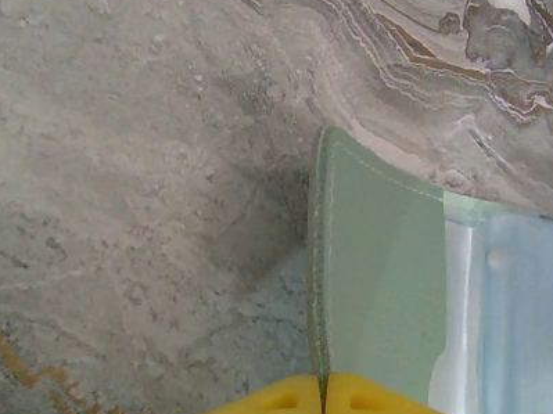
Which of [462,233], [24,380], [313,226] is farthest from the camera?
[462,233]

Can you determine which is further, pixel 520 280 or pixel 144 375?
pixel 520 280

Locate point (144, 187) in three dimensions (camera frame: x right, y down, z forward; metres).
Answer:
(-0.025, -0.004, 0.106)

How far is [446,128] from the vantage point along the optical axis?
14.9cm

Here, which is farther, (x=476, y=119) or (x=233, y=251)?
(x=476, y=119)

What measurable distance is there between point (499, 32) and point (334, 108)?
0.243ft

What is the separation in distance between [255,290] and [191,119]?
37mm

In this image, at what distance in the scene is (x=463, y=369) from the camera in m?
0.142

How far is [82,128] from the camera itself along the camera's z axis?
10.1 cm

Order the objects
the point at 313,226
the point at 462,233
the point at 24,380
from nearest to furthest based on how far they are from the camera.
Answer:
the point at 24,380 → the point at 313,226 → the point at 462,233

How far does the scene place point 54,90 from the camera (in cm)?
9.9

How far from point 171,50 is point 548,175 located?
0.417ft

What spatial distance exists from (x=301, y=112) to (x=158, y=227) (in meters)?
0.043

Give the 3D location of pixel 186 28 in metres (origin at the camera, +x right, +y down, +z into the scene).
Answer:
(-0.018, -0.037, 0.113)

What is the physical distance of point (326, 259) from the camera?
11.1 cm

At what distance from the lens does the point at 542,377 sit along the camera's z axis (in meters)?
0.154

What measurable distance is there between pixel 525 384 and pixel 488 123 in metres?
0.076

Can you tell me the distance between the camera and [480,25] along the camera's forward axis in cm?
16.2

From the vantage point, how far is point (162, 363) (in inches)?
4.08

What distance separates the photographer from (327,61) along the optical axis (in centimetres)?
13.1

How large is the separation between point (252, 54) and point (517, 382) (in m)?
0.115

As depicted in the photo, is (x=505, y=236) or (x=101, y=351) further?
(x=505, y=236)

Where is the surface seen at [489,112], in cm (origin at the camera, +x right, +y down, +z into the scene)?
(6.4, -2.8, 16.0)
